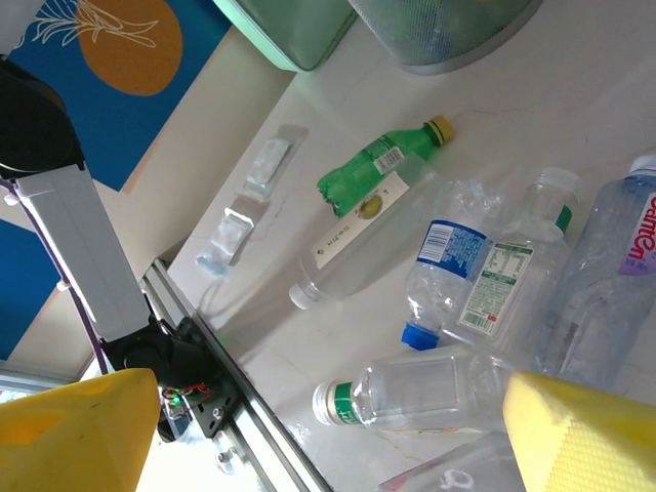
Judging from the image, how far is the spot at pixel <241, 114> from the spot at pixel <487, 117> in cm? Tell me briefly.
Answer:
~50.0 cm
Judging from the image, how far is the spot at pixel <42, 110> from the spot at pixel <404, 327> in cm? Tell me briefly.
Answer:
~35.8 cm
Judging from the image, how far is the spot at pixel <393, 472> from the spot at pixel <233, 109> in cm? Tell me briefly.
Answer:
~67.1 cm
